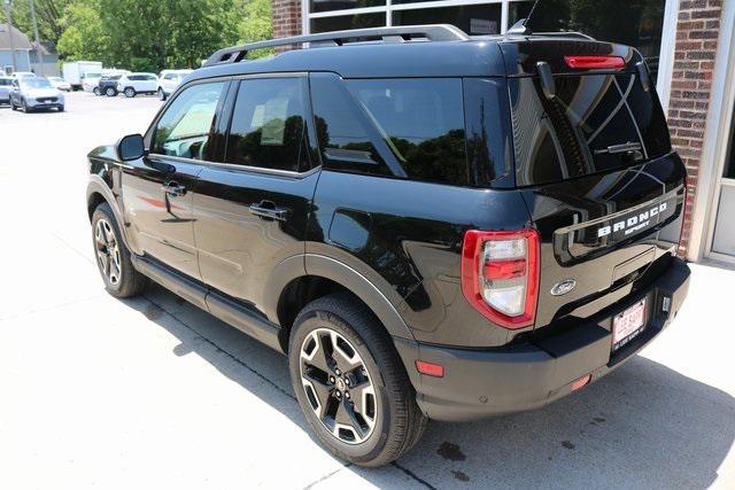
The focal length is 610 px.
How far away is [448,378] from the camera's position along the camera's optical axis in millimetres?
2307

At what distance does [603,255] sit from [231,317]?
6.55ft

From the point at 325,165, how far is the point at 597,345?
1.37 m

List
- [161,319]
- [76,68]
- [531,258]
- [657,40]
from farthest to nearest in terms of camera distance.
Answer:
1. [76,68]
2. [657,40]
3. [161,319]
4. [531,258]

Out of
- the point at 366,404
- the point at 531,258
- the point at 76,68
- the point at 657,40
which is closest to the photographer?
the point at 531,258

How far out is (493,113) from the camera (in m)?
2.18

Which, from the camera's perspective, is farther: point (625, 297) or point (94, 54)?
point (94, 54)

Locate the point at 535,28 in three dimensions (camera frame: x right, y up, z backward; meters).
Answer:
(1.80, 2.32, -6.57)

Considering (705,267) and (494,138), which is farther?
(705,267)

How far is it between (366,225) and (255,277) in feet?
2.97

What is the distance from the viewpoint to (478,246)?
7.00 ft

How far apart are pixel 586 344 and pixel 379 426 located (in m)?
0.91

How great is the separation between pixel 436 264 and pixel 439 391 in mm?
504

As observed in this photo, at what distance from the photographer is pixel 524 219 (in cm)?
213

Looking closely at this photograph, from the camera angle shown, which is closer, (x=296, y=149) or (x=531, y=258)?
(x=531, y=258)

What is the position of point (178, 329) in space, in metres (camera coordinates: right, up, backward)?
(-1.35, -0.61, -4.39)

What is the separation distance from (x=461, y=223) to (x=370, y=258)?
0.43 m

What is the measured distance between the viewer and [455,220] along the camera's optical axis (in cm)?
219

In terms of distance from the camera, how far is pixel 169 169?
12.3 feet

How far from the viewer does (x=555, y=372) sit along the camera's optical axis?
2.26 m

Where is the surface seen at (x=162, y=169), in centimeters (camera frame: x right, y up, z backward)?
(-127, 47, -381)

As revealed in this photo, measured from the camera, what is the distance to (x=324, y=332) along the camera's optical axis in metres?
2.78

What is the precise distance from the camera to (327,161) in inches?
108
